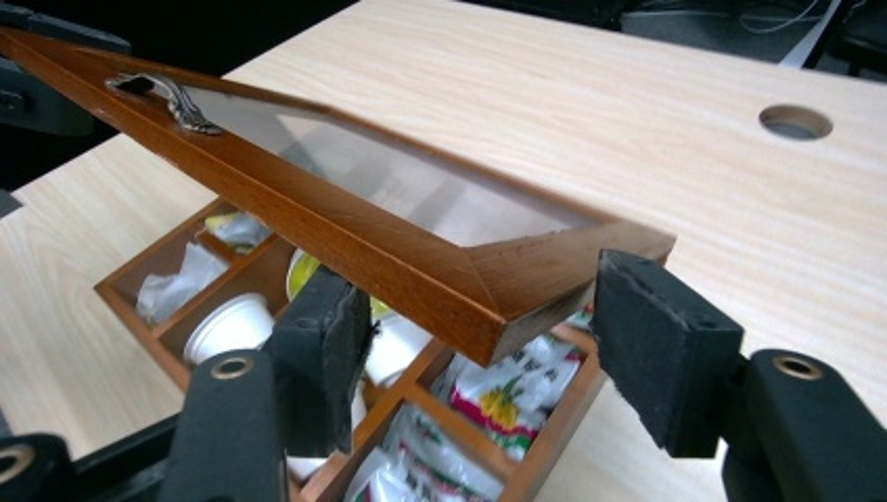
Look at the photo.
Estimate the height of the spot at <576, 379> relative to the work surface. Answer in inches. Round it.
About 2 inches

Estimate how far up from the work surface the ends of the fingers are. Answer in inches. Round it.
About 6 inches

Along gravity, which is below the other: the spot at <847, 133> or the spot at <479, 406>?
The spot at <847, 133>

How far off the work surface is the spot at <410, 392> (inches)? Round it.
About 2 inches

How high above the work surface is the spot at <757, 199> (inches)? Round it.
About 0 inches

